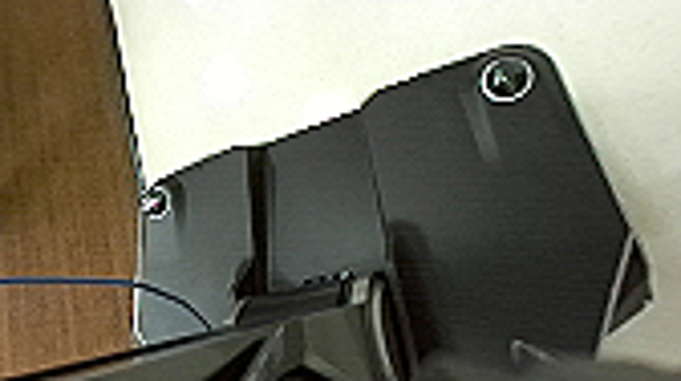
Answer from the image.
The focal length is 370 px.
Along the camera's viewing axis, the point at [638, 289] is 35.4 centimetres out.
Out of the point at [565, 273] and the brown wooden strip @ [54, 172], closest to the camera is the point at [565, 273].
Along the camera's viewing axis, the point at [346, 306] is 32.2 centimetres out.
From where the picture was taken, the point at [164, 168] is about 101.8 centimetres away.
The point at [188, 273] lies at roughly 55.1 centimetres from the camera.
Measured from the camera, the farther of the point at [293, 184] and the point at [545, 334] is the point at [293, 184].
